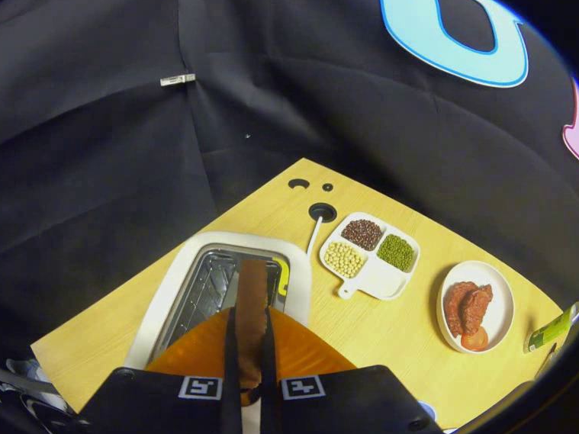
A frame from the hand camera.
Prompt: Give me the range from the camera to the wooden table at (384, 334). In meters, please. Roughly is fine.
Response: About 0.30 m.

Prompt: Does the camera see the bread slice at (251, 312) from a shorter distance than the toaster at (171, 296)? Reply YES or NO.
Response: YES.

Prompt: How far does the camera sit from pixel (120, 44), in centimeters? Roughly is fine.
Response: About 36 cm.

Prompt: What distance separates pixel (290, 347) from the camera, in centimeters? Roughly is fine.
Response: About 10 cm.

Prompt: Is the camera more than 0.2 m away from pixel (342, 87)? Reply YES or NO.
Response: YES.

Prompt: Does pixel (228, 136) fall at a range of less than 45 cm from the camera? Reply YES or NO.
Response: NO.

